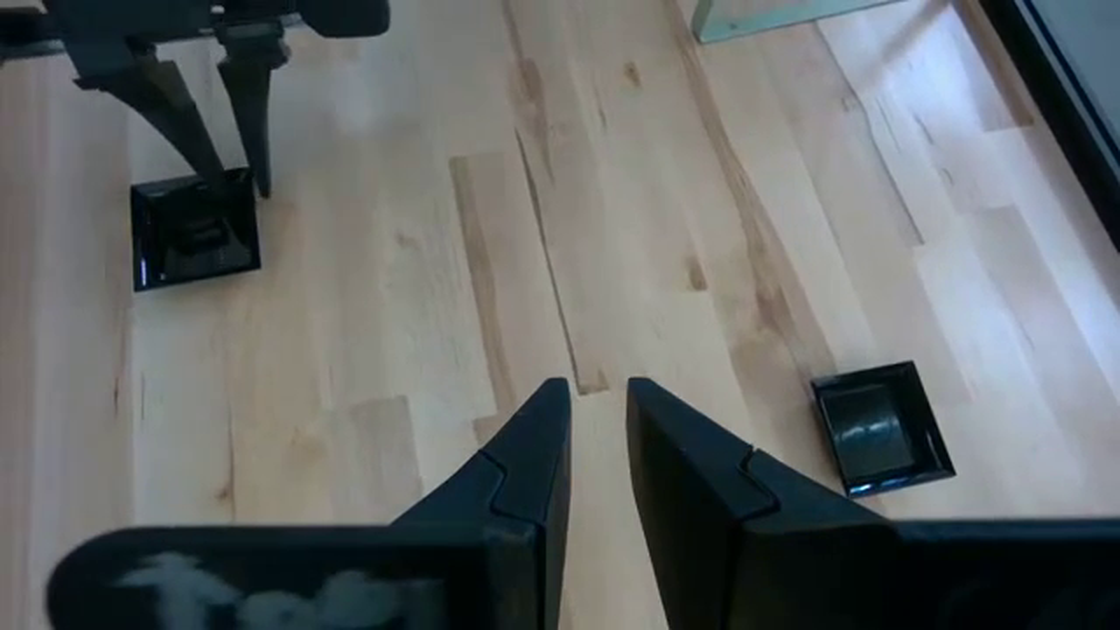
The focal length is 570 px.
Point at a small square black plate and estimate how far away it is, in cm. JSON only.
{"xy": [872, 403], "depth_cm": 30.4}
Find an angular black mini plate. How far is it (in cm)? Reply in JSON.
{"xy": [196, 242], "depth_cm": 30.0}
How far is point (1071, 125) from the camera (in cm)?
37.4
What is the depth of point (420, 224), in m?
0.324
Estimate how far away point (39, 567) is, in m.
0.256
